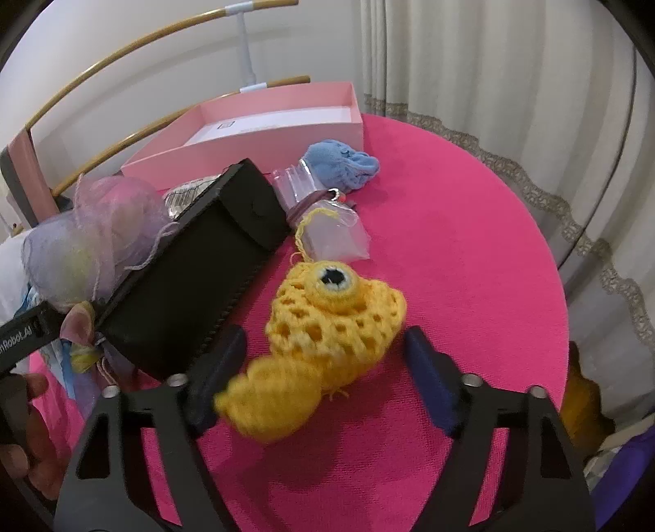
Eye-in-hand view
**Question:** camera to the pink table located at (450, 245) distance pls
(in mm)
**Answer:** 158 mm

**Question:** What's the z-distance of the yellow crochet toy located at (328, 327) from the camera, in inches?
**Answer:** 3.3 in

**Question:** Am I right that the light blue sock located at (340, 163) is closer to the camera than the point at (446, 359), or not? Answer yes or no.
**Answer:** No

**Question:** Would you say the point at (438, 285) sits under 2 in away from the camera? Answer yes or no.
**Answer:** No

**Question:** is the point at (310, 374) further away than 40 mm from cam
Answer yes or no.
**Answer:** Yes

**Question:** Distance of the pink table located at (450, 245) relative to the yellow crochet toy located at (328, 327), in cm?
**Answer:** 11.8 cm

